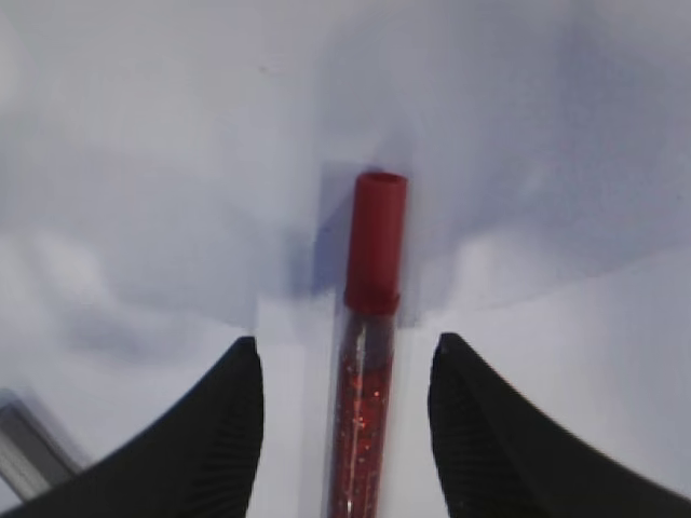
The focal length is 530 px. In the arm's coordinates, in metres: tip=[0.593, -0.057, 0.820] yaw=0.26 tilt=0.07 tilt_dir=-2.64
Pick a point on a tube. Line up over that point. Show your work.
Tube: pixel (363, 420)
Where the gripper would land: (345, 314)
Error right in the image ≈ 0.006 m
Error up in the image ≈ -0.028 m
Image right, in the arm's axes = (cos(yaw), sin(yaw)) = (cos(0.26), sin(0.26)) = (0.966, 0.257)
Image up, in the arm's axes = (-sin(yaw), cos(yaw)) = (-0.257, 0.966)
Move = error right × image right + error up × image up = 0.006 × (0.966, 0.257) + (-0.028) × (-0.257, 0.966) = (0.013, -0.026) m
New position = tip + move = (0.593, -0.057) + (0.013, -0.026) = (0.606, -0.083) m
Length of the move = √(0.013² + (-0.026)²) = 0.029 m
Lined up before the move (within 0.02 m)? 0.029 ≥ 0.02, so no
